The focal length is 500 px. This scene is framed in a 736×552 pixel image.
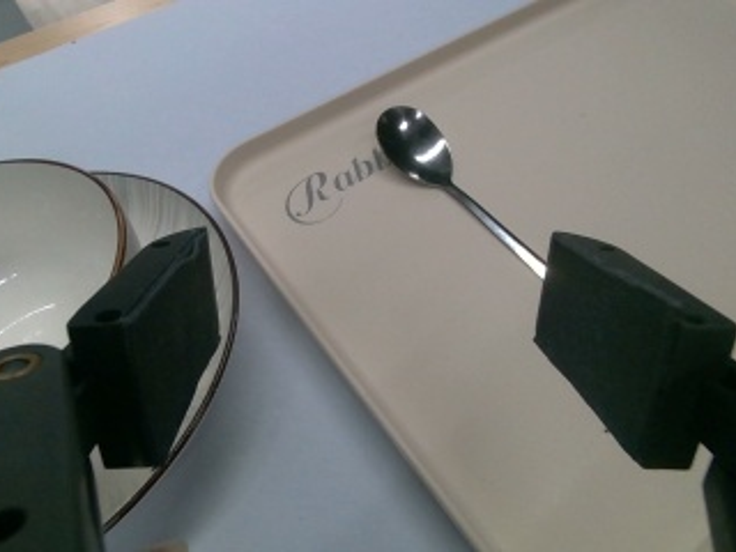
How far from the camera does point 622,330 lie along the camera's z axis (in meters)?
0.086

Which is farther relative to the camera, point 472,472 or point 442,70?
point 442,70

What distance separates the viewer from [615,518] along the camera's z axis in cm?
16.6

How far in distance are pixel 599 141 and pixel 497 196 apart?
69 mm

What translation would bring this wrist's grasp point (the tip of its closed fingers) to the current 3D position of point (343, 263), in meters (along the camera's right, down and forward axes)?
(-0.011, -0.001, 0.125)

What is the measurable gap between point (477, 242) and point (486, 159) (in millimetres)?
57

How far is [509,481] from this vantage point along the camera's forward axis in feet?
0.572

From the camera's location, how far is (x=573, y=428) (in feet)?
0.601

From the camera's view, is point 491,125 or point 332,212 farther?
point 491,125

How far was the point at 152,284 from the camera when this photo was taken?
8.3 cm

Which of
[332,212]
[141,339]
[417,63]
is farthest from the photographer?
[417,63]

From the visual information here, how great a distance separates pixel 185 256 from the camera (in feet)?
0.309

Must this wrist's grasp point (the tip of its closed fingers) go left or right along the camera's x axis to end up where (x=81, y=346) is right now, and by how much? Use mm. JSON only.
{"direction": "left", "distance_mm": 42}

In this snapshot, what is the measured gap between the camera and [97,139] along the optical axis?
303mm

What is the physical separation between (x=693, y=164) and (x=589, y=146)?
0.161 feet

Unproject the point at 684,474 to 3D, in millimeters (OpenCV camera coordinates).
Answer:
(106, 67, 172)

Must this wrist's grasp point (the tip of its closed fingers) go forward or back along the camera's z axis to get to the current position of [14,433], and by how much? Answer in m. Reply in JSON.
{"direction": "back", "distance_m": 0.051}

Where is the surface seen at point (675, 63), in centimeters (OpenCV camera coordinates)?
(18.5, -12.8, 30.8)

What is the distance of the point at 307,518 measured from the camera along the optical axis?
171 millimetres

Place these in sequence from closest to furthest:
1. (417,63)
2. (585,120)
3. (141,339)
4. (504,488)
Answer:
1. (141,339)
2. (504,488)
3. (585,120)
4. (417,63)

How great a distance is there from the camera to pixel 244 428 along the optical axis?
7.48 inches

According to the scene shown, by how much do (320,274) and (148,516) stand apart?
0.385 ft

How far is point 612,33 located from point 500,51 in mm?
76

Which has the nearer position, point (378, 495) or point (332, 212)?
point (378, 495)

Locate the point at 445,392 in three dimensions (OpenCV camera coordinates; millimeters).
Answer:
(29, 45, 194)

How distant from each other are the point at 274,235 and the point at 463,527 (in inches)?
6.01

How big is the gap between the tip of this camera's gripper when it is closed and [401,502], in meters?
0.106
